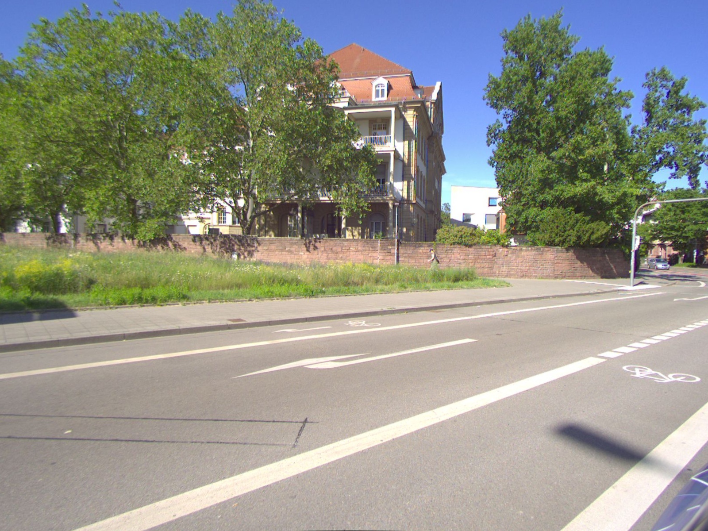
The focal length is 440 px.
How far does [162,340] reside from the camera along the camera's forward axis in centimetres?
793

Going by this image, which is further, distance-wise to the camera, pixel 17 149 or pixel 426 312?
pixel 17 149

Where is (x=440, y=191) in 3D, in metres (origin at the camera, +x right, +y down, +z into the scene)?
(13.02, -10.61, 65.76)

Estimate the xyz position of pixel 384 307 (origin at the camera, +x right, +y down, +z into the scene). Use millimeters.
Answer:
(878, 1142, 12486)

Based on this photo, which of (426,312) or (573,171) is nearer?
(426,312)

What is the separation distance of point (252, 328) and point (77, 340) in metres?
3.17

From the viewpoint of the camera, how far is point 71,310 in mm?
9848

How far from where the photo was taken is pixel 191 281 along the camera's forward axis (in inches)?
537

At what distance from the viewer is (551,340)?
8.43 metres

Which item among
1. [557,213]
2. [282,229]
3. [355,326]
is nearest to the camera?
[355,326]

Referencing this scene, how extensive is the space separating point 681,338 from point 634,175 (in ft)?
102

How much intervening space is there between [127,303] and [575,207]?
32501 mm

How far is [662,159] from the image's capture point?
3183cm

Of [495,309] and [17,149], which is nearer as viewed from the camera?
[495,309]

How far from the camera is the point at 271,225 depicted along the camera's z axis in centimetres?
4589

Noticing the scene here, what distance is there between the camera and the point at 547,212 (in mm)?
33338

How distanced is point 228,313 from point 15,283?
17.6 feet

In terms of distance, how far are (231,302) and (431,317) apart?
5.45 metres

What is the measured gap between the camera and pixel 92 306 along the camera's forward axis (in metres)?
10.2

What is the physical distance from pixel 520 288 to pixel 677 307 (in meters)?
6.54

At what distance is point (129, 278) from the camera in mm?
12269

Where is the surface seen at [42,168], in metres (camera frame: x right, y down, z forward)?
(-25.06, -7.49, 35.18)

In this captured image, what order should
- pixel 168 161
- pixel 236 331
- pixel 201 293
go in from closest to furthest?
pixel 236 331, pixel 201 293, pixel 168 161
